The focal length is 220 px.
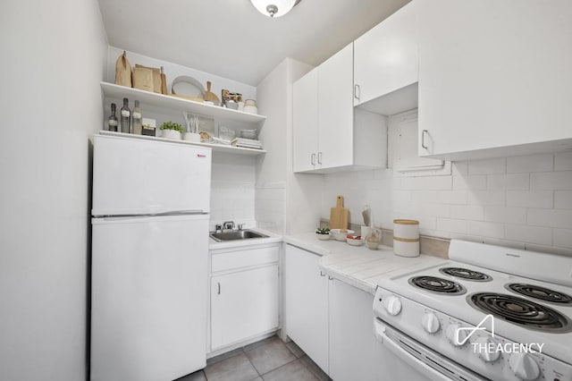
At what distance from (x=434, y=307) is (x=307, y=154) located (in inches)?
57.7

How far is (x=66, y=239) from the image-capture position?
3.31ft

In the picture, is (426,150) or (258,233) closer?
(426,150)

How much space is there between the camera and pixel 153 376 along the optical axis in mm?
1468

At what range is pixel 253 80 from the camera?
262 cm

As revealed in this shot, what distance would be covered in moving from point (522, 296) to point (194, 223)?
1.77 m

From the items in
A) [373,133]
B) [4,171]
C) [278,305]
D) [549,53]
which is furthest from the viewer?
[278,305]

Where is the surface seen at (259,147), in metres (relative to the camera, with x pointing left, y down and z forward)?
(0.30, -0.49, 2.52)

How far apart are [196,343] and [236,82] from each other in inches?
102

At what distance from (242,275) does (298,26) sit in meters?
2.06

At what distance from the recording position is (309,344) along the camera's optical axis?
1.67 meters

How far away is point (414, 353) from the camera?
832 millimetres

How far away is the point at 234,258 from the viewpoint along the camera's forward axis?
1.87 m

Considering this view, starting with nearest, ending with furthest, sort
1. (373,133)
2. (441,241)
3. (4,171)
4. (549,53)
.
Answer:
(4,171) → (549,53) → (441,241) → (373,133)

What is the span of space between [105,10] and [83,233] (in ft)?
5.23

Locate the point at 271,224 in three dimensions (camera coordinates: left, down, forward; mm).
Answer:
(154, 359, 2338)

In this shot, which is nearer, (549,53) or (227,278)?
(549,53)

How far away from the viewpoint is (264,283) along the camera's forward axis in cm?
201

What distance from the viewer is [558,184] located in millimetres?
1026

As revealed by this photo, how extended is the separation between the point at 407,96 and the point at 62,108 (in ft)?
5.82

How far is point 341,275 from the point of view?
3.82ft

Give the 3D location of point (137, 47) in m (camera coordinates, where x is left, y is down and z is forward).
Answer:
(1.35, -1.30, 2.04)

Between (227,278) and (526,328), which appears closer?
(526,328)
